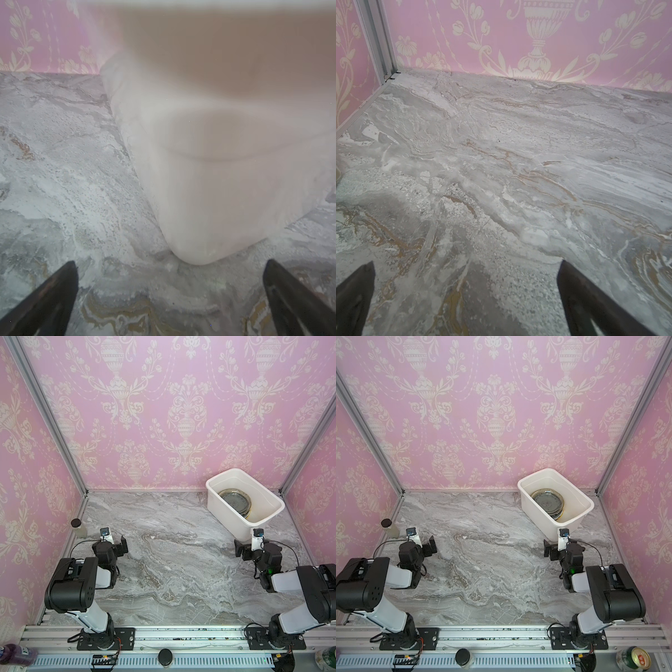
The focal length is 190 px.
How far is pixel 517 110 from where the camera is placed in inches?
12.08

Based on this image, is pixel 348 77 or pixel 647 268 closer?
pixel 647 268

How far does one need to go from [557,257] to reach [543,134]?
15.6cm

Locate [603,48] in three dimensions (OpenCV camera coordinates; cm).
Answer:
(17.7, -20.5, 38.7)

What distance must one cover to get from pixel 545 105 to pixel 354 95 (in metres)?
0.354

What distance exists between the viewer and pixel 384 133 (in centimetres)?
22.8

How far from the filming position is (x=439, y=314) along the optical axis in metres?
0.124

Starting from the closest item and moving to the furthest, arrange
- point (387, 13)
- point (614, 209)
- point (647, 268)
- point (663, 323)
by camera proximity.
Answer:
point (663, 323) < point (647, 268) < point (614, 209) < point (387, 13)

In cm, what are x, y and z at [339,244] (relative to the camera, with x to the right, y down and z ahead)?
(-13.9, 6.1, 13.5)

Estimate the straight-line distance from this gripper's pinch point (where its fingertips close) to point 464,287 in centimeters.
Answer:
5.7

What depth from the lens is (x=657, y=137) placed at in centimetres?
30.4

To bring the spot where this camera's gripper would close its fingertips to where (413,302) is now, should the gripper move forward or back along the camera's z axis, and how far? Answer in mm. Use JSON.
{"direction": "forward", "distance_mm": 31}

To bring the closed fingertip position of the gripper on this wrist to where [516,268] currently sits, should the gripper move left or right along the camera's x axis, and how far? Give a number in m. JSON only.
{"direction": "right", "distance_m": 0.028}

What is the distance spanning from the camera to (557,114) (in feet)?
1.025

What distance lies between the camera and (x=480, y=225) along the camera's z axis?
0.171m

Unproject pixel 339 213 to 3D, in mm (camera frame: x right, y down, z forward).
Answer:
(-154, 41, 150)

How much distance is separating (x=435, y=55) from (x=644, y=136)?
0.393m

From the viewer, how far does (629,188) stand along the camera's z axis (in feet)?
0.760

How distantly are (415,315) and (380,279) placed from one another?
3.6 cm

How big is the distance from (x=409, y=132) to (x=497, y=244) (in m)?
0.177

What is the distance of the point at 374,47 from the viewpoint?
1.118 ft

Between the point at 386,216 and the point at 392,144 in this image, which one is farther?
the point at 392,144

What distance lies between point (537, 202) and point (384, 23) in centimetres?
42.9

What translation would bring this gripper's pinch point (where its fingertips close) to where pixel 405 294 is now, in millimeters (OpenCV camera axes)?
(-51, 36, 33)

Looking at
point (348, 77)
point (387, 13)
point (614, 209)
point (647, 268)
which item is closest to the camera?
point (647, 268)

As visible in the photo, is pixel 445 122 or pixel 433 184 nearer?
pixel 433 184

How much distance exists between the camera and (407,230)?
0.154 metres
